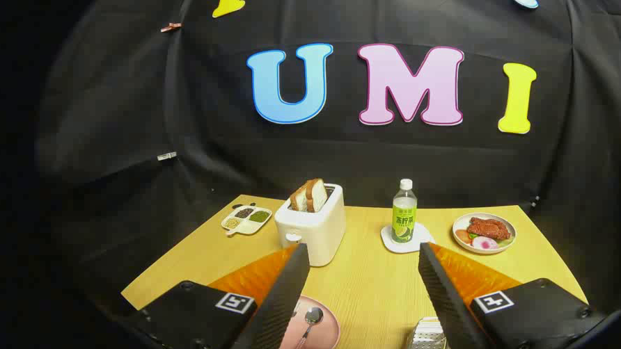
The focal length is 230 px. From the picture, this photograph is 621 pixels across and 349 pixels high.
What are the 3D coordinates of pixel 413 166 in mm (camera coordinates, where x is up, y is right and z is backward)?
(30, 357, -741)

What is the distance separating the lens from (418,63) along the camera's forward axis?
0.586 metres

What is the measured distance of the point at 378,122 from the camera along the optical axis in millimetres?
713

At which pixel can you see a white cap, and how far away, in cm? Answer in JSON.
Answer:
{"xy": [406, 185], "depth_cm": 51.1}

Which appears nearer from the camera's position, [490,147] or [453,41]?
[453,41]

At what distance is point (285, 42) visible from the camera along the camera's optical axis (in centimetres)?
68.3

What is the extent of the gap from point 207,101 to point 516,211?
1.316m

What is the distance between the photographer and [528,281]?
27.7cm

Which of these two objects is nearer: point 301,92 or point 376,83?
point 376,83

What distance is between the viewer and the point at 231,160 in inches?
37.87

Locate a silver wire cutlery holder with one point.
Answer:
[424, 343]

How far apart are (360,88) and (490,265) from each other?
2.343 ft

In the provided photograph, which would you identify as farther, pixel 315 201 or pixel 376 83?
pixel 376 83

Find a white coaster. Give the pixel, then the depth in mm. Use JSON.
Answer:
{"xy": [397, 243], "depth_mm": 561}

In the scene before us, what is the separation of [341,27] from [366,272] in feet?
2.758

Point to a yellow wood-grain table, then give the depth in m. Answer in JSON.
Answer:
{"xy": [370, 288], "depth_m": 0.436}

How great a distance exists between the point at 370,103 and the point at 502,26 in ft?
2.032

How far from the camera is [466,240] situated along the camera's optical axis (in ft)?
1.613

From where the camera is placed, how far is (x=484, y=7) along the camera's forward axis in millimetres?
398

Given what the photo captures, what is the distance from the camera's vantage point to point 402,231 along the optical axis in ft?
1.774

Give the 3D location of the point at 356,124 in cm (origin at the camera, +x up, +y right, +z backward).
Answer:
(19.5, 15.1, -73.8)

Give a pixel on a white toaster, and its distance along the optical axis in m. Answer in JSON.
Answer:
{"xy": [310, 226], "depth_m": 0.480}

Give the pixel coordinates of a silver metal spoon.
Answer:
(307,327)
